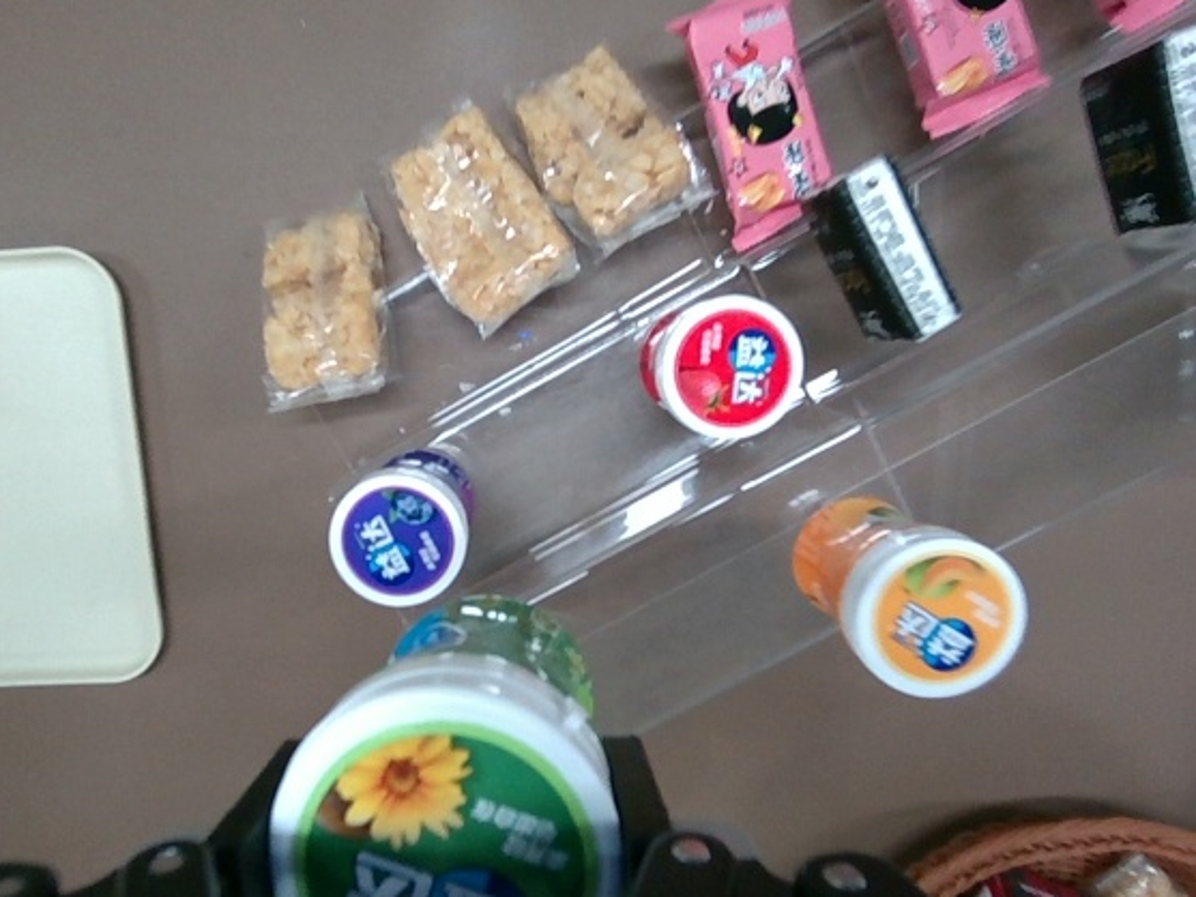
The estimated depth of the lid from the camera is 11.9cm.
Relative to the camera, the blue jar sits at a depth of 32.9cm.
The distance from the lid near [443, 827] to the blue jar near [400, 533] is 21.5cm.
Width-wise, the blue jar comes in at 5.8cm.
